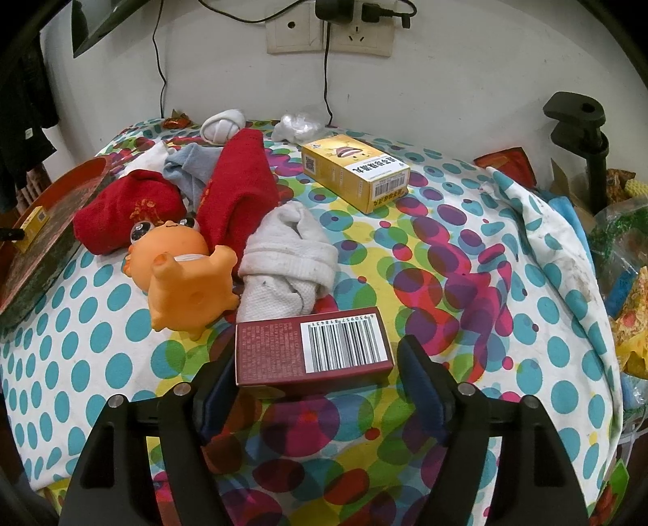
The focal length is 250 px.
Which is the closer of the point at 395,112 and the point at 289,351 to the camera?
the point at 289,351

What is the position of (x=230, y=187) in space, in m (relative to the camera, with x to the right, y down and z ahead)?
(-0.052, -0.048, 0.125)

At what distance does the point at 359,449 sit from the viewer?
0.088 meters

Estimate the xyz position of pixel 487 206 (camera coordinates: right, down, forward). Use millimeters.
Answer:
(161, -67, 200)

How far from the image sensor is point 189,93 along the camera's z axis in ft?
1.034

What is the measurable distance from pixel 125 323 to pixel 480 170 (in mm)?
387

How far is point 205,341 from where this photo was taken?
4.74 inches

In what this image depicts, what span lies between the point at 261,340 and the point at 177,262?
0.152 feet

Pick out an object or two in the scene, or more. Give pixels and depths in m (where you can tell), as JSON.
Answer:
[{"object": "grey sock", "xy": [190, 166], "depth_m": 0.138}, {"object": "dotted cloth", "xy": [465, 291], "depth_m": 0.138}, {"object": "barcode", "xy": [312, 350], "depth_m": 0.091}, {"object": "orange rubber toy", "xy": [182, 266], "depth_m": 0.089}, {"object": "black clamp stand", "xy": [579, 134]}, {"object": "tray", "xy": [44, 242]}]

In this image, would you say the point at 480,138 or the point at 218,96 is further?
the point at 218,96

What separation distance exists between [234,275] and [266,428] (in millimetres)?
84

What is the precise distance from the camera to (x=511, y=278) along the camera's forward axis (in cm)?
13.1

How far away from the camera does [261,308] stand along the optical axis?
0.370 feet

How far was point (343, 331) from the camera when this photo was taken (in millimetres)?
96

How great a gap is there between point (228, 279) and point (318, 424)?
7.7 cm

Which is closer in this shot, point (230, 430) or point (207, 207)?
point (230, 430)

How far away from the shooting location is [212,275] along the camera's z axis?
100 millimetres

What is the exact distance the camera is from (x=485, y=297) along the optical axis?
0.117 meters
